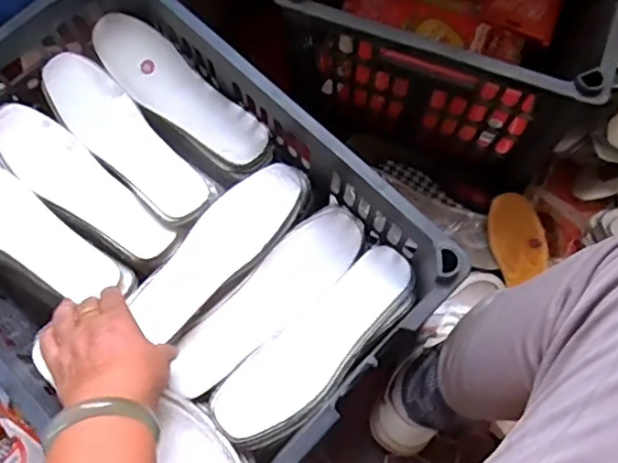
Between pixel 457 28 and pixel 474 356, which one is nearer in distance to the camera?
pixel 474 356

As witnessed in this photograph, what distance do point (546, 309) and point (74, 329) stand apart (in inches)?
14.29

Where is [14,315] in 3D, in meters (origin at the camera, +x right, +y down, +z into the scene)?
(-0.296, 0.084, 0.610)

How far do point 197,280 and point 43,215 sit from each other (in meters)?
0.173

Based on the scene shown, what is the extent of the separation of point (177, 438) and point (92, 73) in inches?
15.41

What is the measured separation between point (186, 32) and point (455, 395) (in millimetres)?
447

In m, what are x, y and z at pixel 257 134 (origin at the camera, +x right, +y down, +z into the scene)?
(-0.054, -0.101, 0.633)

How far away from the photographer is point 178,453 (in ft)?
1.678

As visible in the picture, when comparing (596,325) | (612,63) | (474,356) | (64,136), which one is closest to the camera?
(596,325)

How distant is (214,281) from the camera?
0.589 m

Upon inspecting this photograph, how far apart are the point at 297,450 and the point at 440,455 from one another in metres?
0.318

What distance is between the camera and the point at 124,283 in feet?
1.993

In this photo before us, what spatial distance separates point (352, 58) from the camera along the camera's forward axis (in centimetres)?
68.4

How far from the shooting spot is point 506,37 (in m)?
0.840

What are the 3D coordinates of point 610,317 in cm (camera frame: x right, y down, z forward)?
(18.4, 5.3, 36.8)

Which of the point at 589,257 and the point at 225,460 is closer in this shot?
the point at 589,257

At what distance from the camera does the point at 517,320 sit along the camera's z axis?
0.458 meters

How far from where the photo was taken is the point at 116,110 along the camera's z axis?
2.122ft

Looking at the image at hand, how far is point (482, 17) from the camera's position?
2.782 ft

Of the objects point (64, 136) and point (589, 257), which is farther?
point (64, 136)

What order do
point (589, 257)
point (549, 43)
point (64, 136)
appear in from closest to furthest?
point (589, 257), point (64, 136), point (549, 43)

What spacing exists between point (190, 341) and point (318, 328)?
12.1 centimetres

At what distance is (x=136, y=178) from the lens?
62.7 cm
